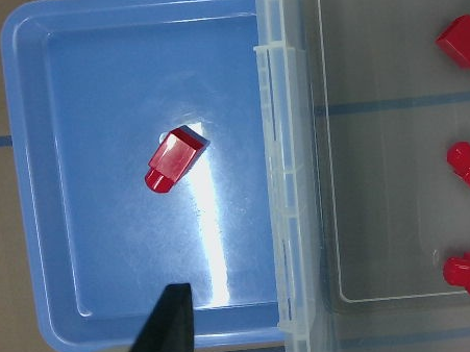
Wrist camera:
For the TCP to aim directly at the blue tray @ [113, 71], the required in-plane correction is 19.3 cm left and 6.7 cm up.
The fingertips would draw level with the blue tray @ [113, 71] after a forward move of 30.8 cm.
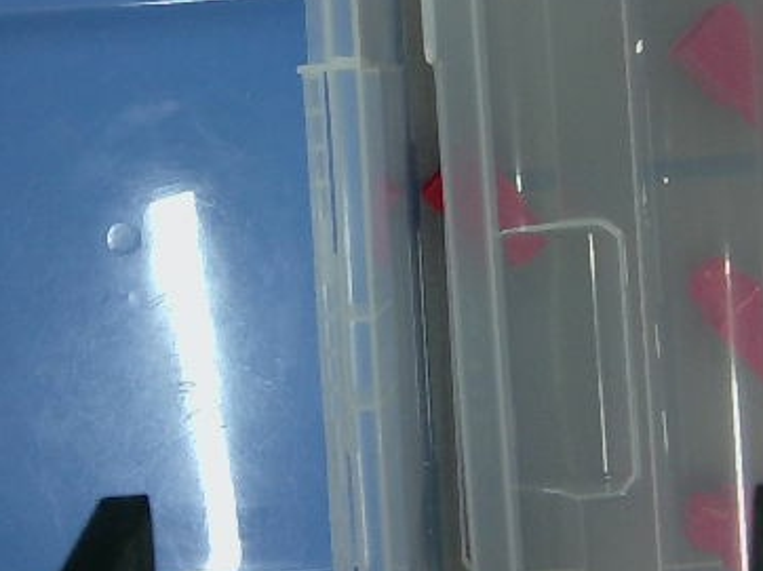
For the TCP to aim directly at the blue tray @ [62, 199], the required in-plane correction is 16.3 cm left and 0.3 cm up.
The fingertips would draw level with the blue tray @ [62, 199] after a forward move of 31.2 cm.
